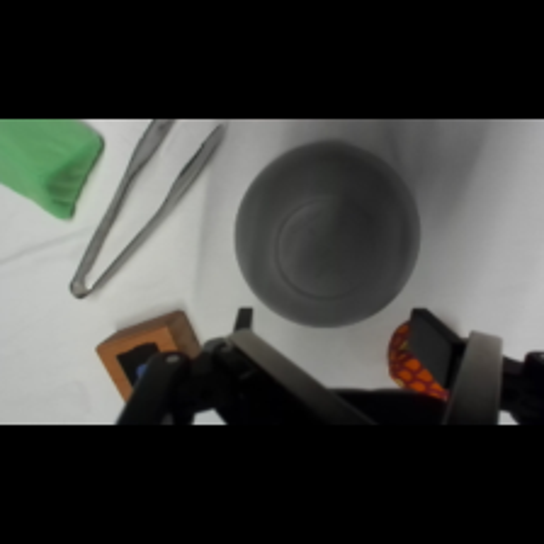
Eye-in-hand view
Would the grey bowl near column 326, row 231 make it through a 20 cm-wide passage?
Yep.
How long would a straight line from the grey bowl near column 326, row 231 to the orange ball near column 406, row 365 be?
Roughly 14.5 cm.
what depth is the orange ball near column 406, row 365 at
Roughly 26.5 cm.
